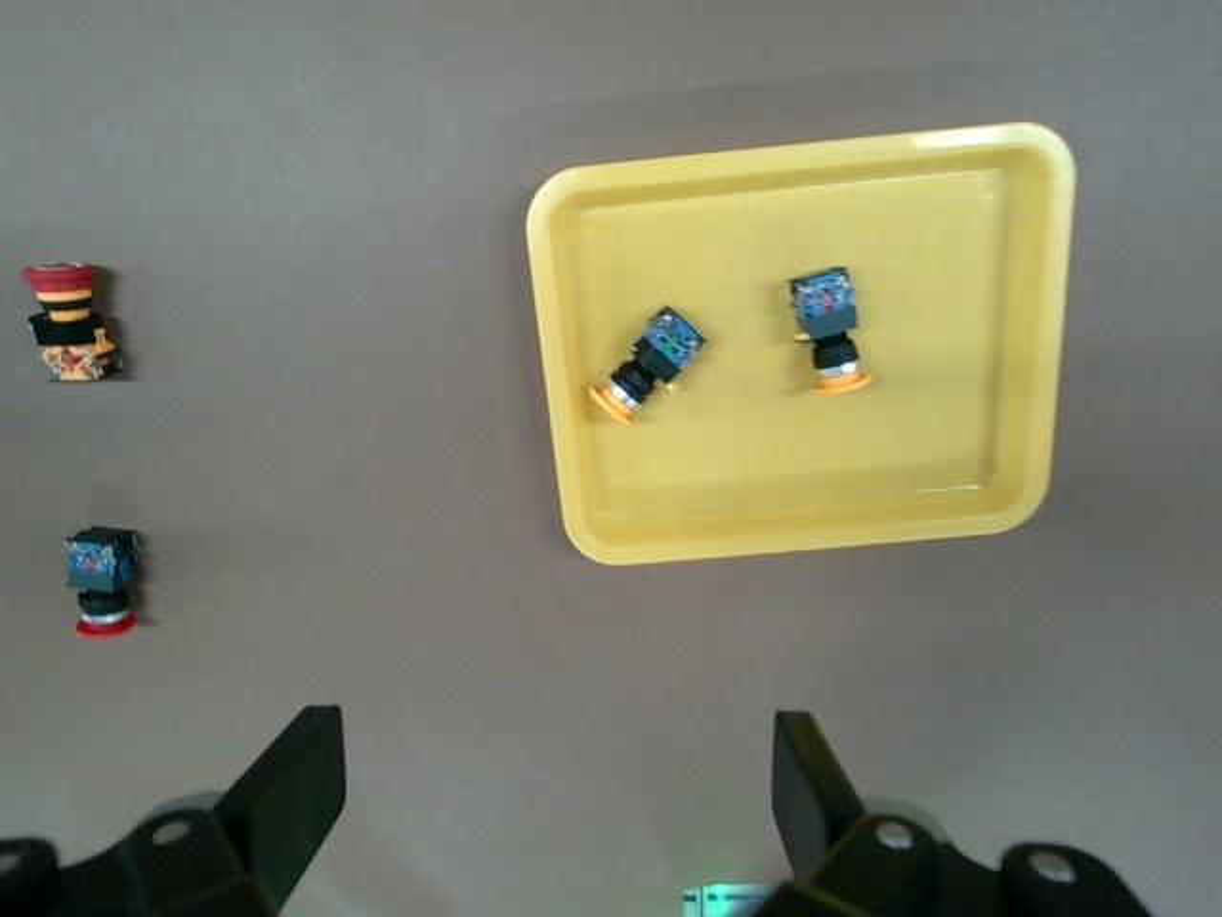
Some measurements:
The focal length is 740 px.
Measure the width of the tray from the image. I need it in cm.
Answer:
33.1
